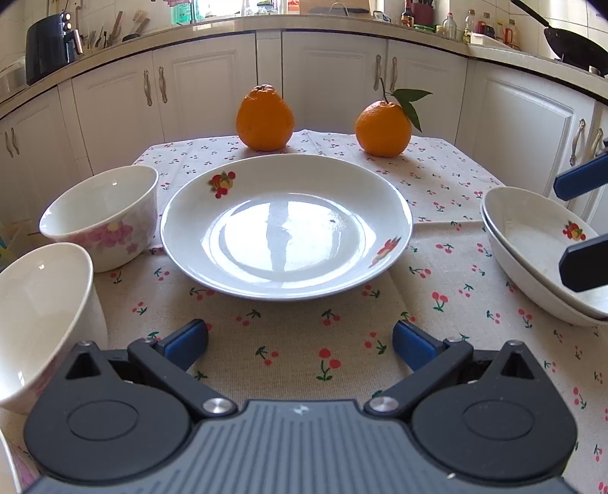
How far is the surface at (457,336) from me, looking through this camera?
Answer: Roughly 147 millimeters.
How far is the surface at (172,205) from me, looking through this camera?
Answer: Roughly 197 millimeters.
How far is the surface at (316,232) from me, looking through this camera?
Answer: Roughly 225 millimeters.
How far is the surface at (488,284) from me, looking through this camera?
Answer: Roughly 182 millimeters.
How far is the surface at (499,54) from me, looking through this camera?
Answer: Roughly 588 millimeters.
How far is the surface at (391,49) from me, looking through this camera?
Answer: Roughly 787 millimeters.
